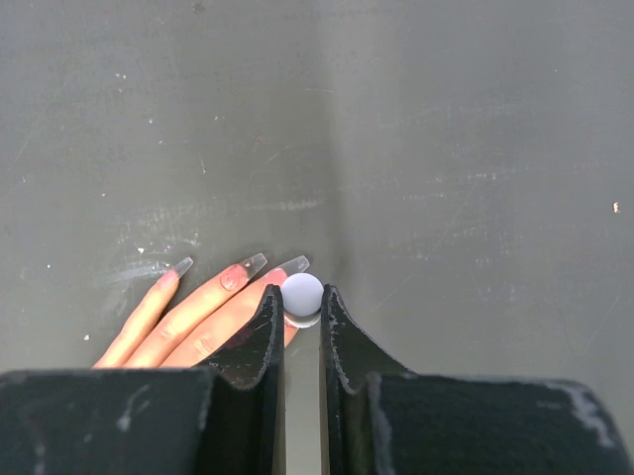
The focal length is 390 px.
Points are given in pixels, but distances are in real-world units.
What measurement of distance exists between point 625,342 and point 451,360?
75mm

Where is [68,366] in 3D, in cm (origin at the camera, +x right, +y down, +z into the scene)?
(-13.7, 7.0, 21.2)

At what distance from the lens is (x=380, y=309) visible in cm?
18.2

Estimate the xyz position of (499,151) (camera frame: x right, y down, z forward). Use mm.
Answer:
(77, -38, 163)

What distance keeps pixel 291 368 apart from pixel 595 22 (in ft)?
0.646

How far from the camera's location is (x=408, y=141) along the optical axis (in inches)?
6.59

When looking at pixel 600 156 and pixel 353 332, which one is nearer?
pixel 353 332

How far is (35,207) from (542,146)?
244mm

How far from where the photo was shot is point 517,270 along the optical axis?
17.0cm

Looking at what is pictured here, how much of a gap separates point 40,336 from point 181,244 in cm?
10.3

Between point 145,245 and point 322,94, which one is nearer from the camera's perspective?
point 322,94

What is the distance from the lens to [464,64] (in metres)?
0.159

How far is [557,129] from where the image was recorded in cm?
15.8

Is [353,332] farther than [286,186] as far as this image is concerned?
No

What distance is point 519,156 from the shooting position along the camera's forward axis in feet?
0.531

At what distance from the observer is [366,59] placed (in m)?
0.164

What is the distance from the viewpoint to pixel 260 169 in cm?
17.9

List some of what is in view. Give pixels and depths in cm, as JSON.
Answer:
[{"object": "nails", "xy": [254, 263], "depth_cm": 18.3}, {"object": "small round pale grey knob", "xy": [302, 289], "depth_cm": 13.0}]
